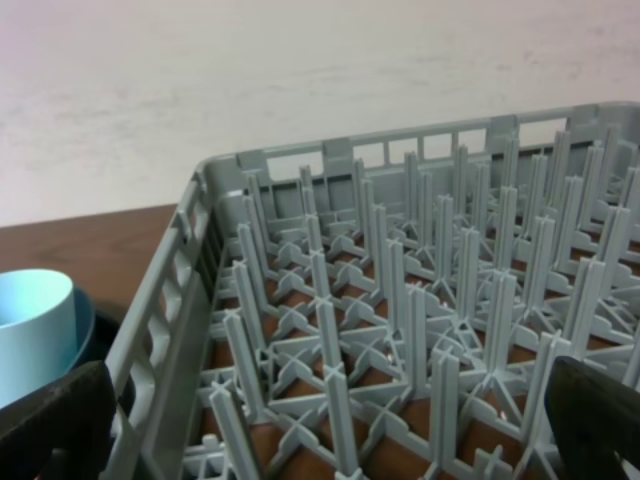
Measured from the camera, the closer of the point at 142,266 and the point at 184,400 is the point at 184,400.
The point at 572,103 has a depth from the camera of 581 mm.
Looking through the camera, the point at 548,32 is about 536 mm away.
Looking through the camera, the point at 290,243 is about 438 mm away.
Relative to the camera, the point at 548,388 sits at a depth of 94 mm.
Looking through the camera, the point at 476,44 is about 538 mm away.
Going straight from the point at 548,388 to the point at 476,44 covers 545 mm.
